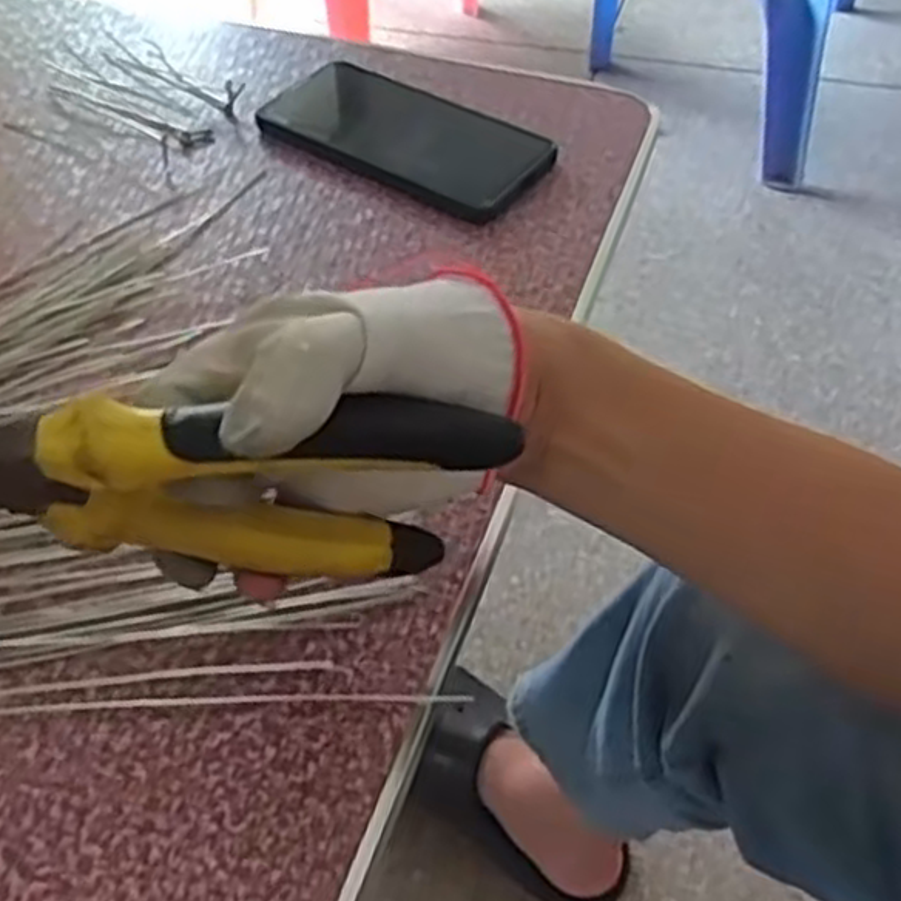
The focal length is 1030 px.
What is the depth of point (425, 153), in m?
0.57
